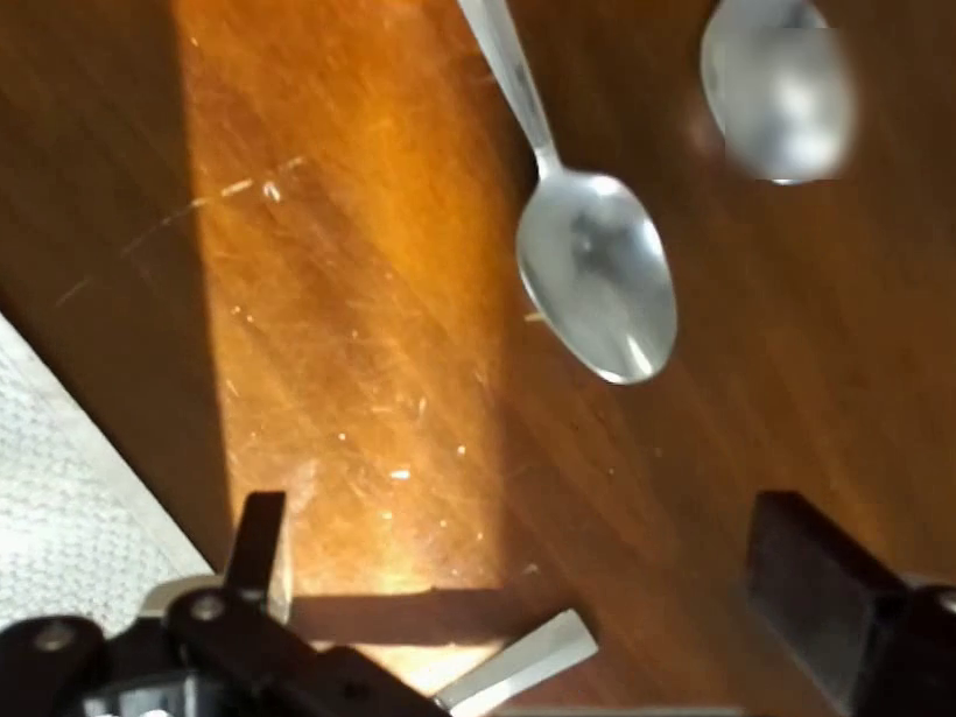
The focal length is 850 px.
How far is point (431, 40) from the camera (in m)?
0.200
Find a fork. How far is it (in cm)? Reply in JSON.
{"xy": [524, 665], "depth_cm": 26.6}
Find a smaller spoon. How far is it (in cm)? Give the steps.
Location: (778, 93)
Edges: (703, 92), (855, 92)
Span in pixels = 855 - 703 = 152 px
True span ~ 3.3 cm
Depth = focal length * true span / span in pixels = 850 * 3.3 / 152 = 18.5 cm
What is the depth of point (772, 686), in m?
0.273
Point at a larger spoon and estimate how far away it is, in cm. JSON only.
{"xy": [599, 274], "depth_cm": 21.3}
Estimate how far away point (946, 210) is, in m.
0.216
